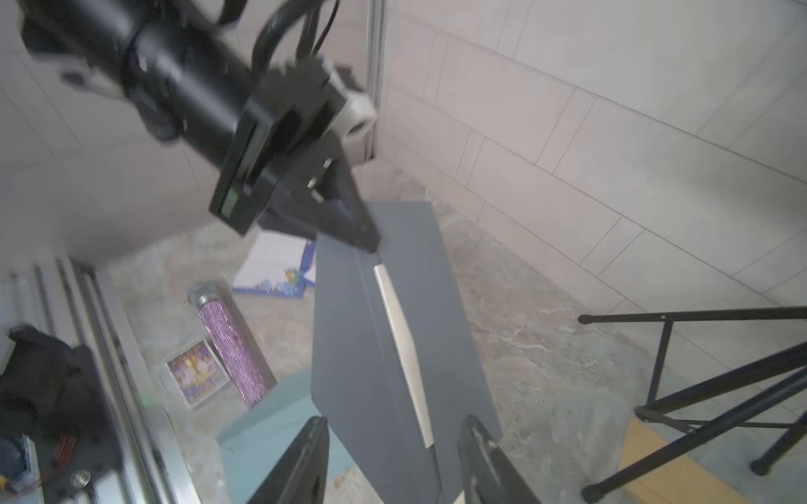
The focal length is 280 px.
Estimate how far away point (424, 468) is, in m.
0.206
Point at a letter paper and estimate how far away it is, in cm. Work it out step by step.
Pixel: (271, 259)
Endpoints: (245, 258), (304, 274)
Span in pixels = √((304 − 245)² + (274 − 258)²) = 61 px
Real span ≈ 12.2 cm
Distance = focal length × real span / span in pixels = 280 × 12.2 / 61 = 56.0 cm
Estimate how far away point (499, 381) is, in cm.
49.2
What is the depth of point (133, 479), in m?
0.348
